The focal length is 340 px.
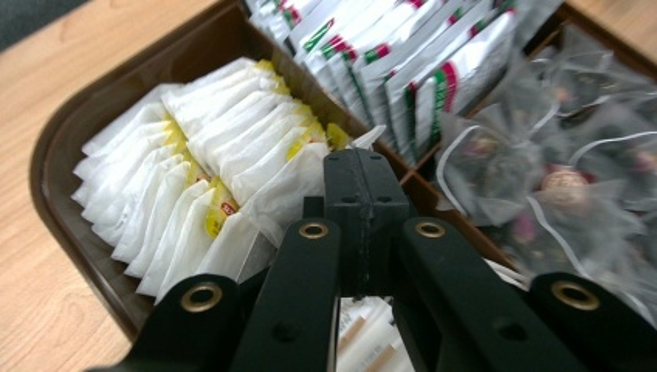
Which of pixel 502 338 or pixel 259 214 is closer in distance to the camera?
pixel 502 338

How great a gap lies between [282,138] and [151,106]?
7.0 cm

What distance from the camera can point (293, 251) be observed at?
0.07m

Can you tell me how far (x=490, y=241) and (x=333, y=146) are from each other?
9.2cm

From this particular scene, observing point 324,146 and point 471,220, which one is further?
point 324,146

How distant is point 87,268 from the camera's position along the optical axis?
0.414ft

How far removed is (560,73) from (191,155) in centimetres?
19.3

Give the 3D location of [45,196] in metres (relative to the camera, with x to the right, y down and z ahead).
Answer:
(-0.115, 0.004, 0.136)

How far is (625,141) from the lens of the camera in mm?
151

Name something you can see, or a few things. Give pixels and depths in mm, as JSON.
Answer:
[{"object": "yellow tag", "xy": [299, 144], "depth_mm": 174}]

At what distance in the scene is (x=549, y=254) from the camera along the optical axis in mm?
134

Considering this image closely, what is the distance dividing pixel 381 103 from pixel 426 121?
0.02 m

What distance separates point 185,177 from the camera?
16.7cm

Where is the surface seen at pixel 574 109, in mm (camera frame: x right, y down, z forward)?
(122, -38, 164)

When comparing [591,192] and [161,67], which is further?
[161,67]

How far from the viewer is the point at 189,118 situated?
0.561 ft

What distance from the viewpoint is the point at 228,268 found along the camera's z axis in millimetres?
157

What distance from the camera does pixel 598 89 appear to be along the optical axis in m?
0.16
